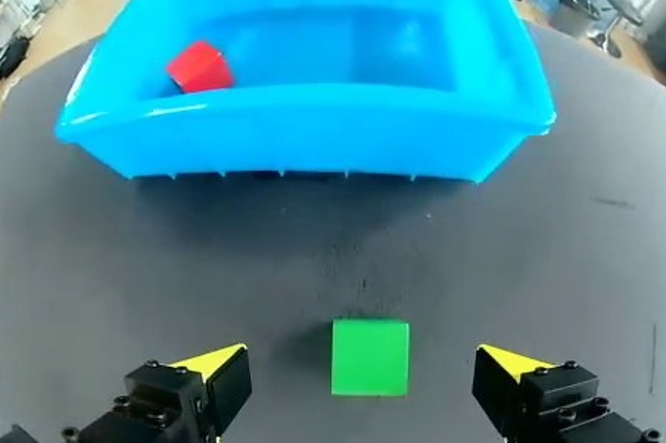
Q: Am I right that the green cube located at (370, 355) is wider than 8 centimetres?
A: nope
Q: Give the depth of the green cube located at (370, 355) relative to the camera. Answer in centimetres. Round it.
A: 11 centimetres
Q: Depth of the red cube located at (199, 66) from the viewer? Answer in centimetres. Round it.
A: 14 centimetres
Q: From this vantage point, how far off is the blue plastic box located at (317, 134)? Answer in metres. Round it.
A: 0.12 metres
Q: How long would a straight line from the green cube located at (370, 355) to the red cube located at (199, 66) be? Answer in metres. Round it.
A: 0.18 metres
